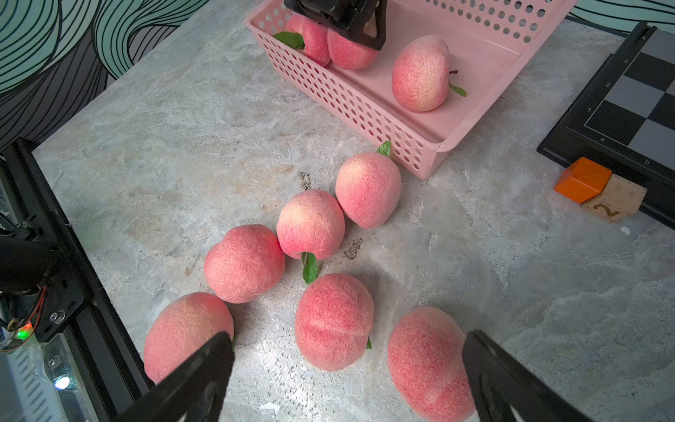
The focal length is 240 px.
Query: Please give the horizontal and the vertical move that line up the jaws with the orange cube @ x=584, y=179.
Result: right by 24.8cm, then up by 0.5cm
Query: left shift needed to align gripper with the cork cube @ x=613, y=199?
Result: no
Query: Say whether I should move up or down, in my camera's view, to point at the leafy peach.
Result: up
Query: How far ahead of the fingertips, in the direction they point, is the orange cube @ x=584, y=179?
Result: approximately 16.9cm
Query: How far forward along the approach axis does the cork cube @ x=613, y=199 sit relative to the gripper's fingertips?
Result: approximately 15.1cm
